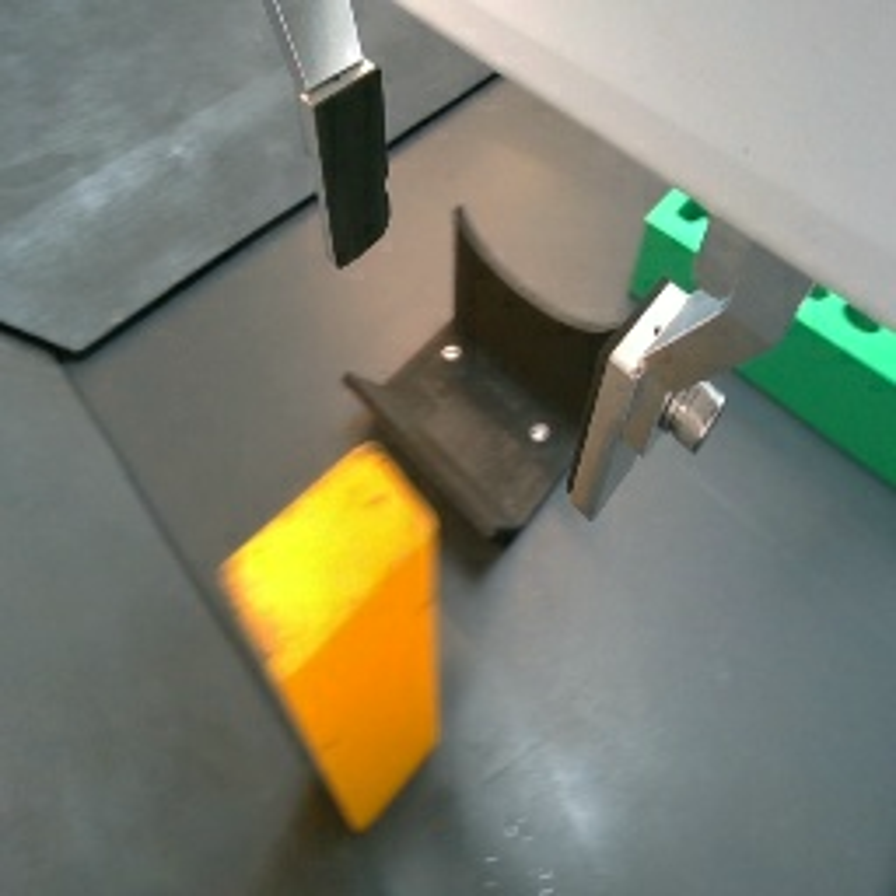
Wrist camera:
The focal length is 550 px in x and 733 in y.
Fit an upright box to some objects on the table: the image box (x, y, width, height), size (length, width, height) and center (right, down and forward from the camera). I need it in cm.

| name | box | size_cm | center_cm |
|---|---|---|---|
| yellow wooden block | [220, 444, 218, 386] | [5.2, 3.5, 15.0] | [-3.1, 6.7, 20.6] |
| black curved bracket | [346, 210, 266, 329] | [11.7, 10.8, 5.5] | [1.5, -2.3, 33.4] |

